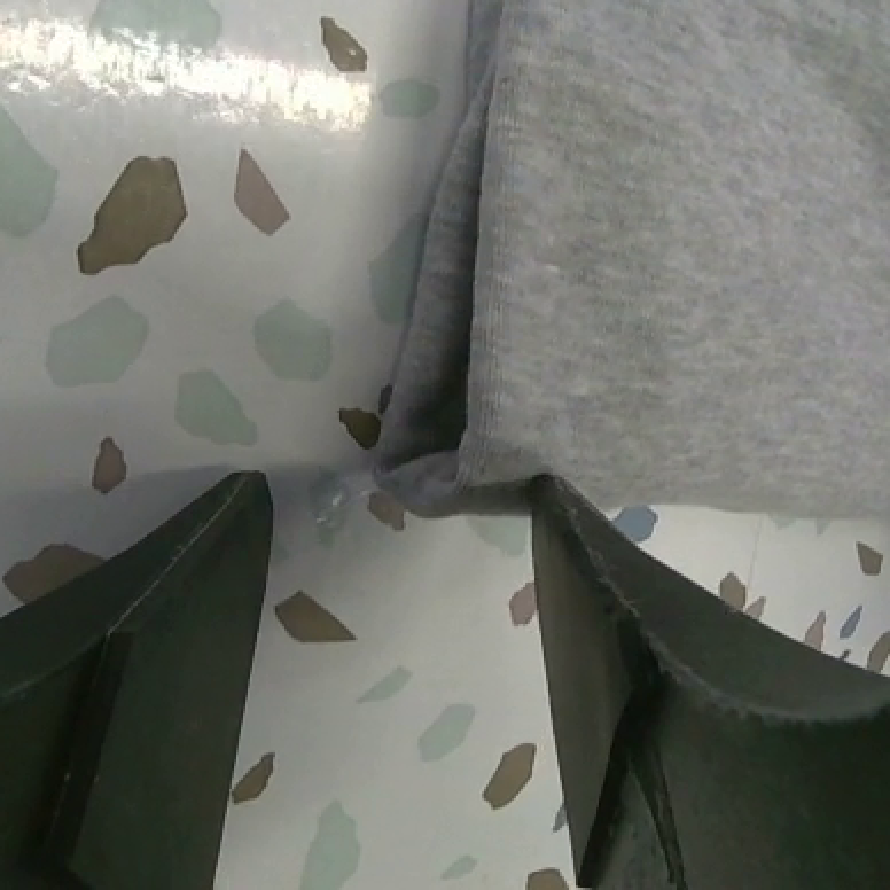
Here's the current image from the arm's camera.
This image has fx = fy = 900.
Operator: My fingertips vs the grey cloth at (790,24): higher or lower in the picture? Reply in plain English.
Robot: The fingertips are lower in the picture.
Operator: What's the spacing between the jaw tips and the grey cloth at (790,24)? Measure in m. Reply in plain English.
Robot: Straight-line range from the fingertips to the grey cloth at (790,24): 0.121 m.
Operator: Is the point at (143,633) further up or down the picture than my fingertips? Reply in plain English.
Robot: In the picture, the point at (143,633) appears further down.
